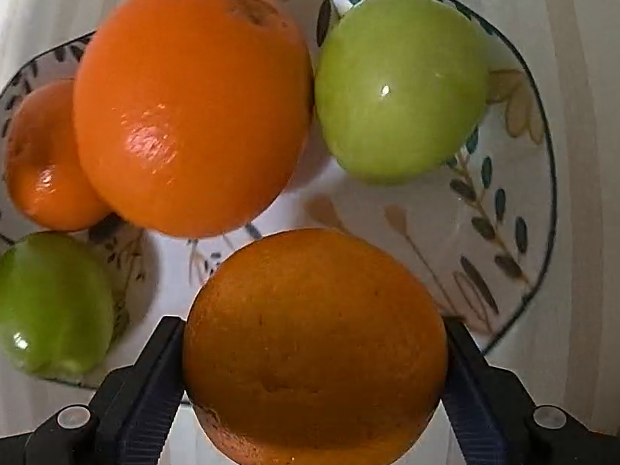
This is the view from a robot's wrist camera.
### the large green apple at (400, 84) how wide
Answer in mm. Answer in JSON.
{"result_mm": 49}

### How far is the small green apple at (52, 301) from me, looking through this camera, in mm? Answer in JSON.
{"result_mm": 148}

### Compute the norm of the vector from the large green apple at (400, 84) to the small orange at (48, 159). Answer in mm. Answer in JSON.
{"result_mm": 125}

